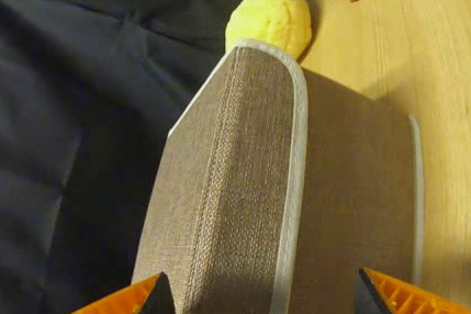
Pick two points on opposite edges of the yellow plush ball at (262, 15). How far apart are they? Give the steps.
Real span ≈ 11.8 cm
Edge pixels: (232, 11), (311, 22)
Span in the image = √((311 − 232)² + (22 − 11)²) = 80 px
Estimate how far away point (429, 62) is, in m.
0.30
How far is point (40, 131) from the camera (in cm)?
86.6
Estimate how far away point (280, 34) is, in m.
0.49
